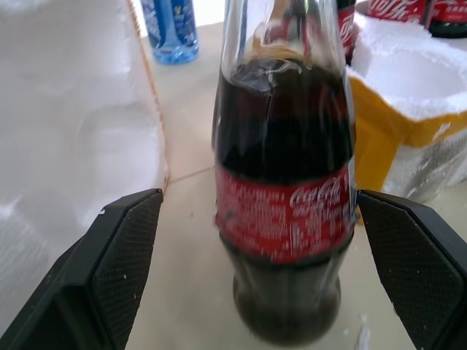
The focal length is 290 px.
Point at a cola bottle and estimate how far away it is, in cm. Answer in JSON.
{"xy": [284, 123], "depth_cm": 8.2}
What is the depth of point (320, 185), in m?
0.09
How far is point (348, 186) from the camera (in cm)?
9.4
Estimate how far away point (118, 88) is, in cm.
17.1
